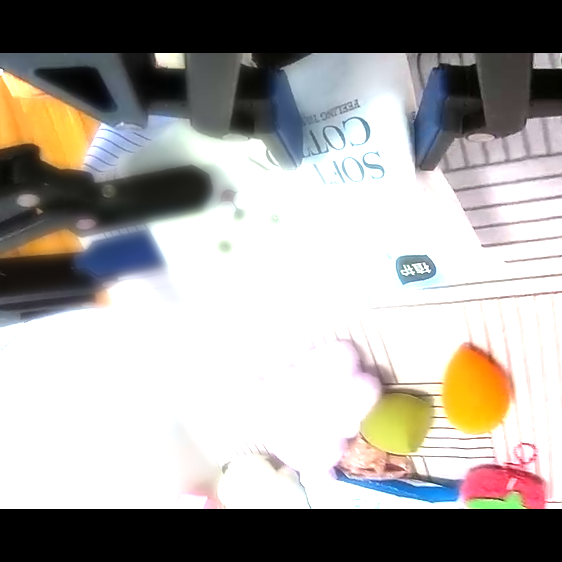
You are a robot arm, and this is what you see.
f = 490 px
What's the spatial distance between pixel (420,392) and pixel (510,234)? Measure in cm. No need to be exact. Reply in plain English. approx 12 cm
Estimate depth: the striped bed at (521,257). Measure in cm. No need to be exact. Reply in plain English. Its depth is about 22 cm.
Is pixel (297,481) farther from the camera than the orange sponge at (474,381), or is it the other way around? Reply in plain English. I'd go with pixel (297,481).
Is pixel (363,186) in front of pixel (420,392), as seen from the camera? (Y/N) Y
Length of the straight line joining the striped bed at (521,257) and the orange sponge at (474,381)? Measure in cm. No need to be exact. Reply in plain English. They're about 7 cm apart.
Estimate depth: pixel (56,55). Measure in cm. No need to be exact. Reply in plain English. Roughly 6 cm.
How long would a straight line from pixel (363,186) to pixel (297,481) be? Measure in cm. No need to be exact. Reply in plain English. I'd say 31 cm.
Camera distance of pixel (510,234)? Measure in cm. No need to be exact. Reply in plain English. 22 cm.
